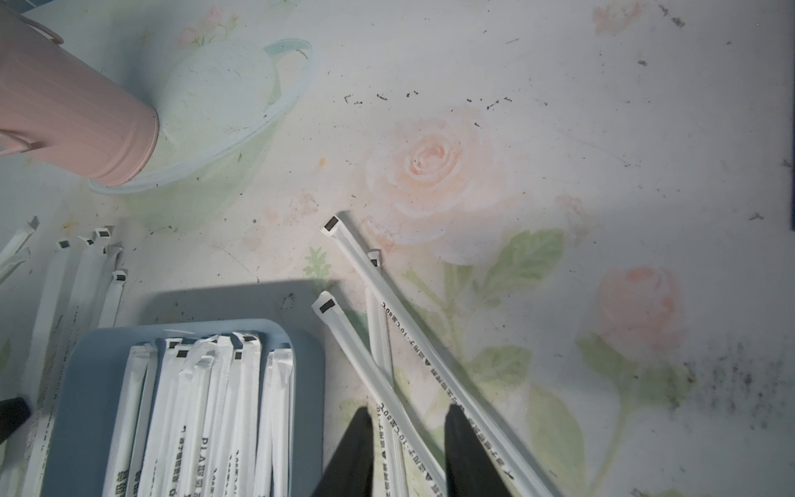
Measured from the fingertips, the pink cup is 34.9 cm away.
